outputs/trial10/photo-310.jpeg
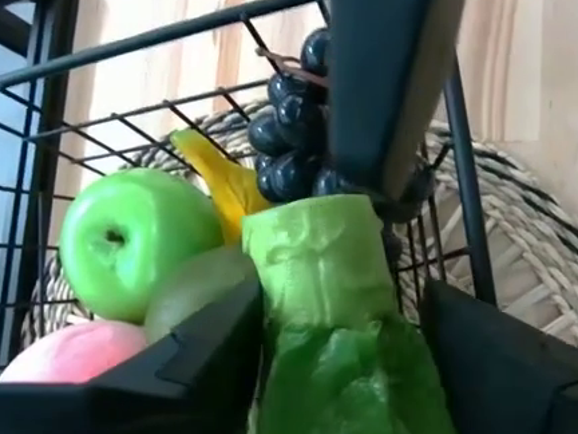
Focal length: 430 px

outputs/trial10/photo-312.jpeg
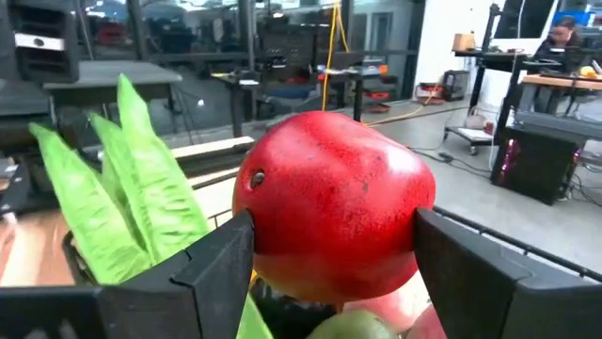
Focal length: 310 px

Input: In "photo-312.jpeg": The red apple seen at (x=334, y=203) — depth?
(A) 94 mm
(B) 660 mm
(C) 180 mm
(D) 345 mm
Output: A
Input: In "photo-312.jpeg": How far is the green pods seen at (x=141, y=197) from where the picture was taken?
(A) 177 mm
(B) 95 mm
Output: A
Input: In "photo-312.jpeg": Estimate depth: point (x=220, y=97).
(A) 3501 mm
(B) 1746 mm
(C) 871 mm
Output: A
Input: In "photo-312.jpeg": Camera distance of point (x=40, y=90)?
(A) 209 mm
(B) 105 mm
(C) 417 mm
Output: C
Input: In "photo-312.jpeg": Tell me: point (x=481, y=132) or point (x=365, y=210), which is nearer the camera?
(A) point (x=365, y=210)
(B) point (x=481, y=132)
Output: A
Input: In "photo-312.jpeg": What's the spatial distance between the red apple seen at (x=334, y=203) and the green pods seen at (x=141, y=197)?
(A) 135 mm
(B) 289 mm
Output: A
